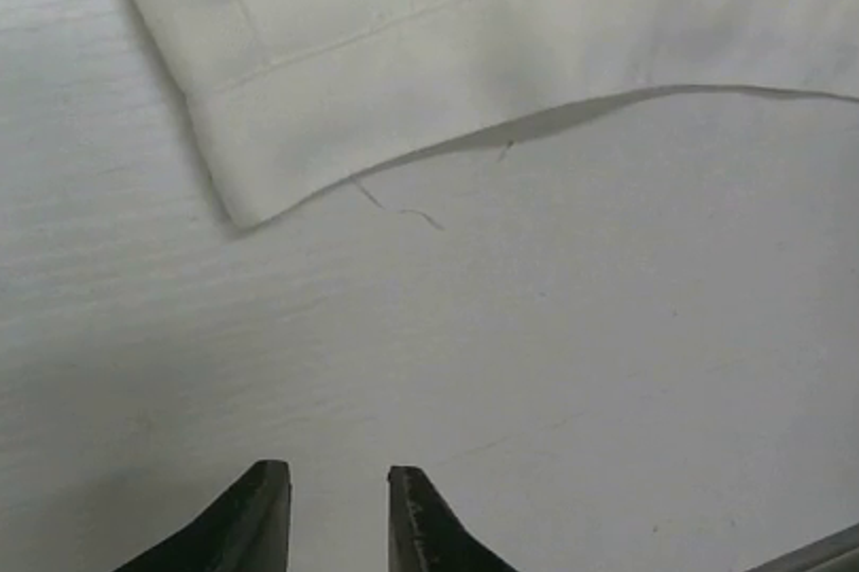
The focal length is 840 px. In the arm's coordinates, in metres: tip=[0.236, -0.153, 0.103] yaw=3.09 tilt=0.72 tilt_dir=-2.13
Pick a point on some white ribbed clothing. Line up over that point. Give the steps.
White ribbed clothing: pixel (346, 22)
Where the gripper would land: (220, 368)
Gap right in the picture ~ 0.032 m
Gap up in the picture ~ 0.089 m
Picture right, in the arm's axes = (cos(yaw), sin(yaw)) = (cos(3.09), sin(3.09)) = (-0.999, 0.052)
Picture up, in the arm's axes = (-sin(yaw), cos(yaw)) = (-0.052, -0.999)
Move = gap right * picture right + gap up * picture up = 0.032 * (-0.999, 0.052) + 0.089 * (-0.052, -0.999) = (-0.037, -0.087) m
Goal = tip + move = (0.236, -0.153) + (-0.037, -0.087) = (0.199, -0.240) m
Distance to move = sqrt((-0.037)**2 + (-0.087)**2) = 0.095 m
Lined up before the move (within 0.02 m)? 0.095 >= 0.02, so no
